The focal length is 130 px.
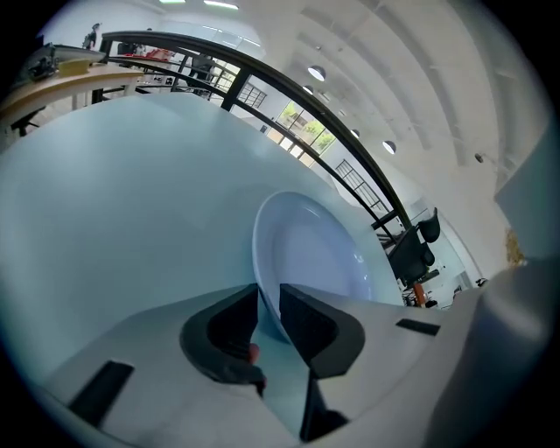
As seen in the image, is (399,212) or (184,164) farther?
(399,212)

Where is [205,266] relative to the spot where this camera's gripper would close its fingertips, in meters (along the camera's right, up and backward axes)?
(-0.077, 0.009, -0.002)

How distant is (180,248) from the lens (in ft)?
0.336

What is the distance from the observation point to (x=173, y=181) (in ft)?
0.437

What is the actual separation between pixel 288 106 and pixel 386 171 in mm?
5312

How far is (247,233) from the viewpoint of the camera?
0.533 ft

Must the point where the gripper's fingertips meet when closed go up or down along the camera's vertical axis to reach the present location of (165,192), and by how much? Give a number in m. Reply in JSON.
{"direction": "up", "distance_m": 0.083}

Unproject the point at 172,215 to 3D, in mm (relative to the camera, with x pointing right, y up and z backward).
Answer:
(-108, 4, -113)

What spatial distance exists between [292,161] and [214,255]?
1.505ft

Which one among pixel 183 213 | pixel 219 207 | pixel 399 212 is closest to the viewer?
pixel 183 213

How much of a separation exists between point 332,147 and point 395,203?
23.065 feet

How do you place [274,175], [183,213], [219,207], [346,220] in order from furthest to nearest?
1. [346,220]
2. [274,175]
3. [219,207]
4. [183,213]

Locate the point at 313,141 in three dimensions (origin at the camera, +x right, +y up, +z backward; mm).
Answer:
(1881, 4159, -6253)

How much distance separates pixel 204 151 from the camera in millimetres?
200

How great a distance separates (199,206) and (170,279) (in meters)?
0.086

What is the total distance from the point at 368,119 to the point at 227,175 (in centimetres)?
690.2

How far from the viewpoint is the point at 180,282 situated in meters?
0.094

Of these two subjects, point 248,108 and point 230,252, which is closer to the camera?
point 230,252

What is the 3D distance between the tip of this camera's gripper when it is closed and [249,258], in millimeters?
55

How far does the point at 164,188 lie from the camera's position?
0.121 meters

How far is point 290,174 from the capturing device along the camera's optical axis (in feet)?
1.223

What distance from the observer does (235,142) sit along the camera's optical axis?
0.955ft

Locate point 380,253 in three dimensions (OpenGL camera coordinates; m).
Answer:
(0.503, -0.167, -0.543)

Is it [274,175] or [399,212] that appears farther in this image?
[399,212]

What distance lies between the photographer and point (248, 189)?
21.5 cm

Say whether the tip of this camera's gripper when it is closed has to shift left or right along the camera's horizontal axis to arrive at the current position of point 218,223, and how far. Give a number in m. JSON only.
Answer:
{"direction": "left", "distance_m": 0.077}

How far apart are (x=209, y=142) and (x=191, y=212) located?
0.183 meters
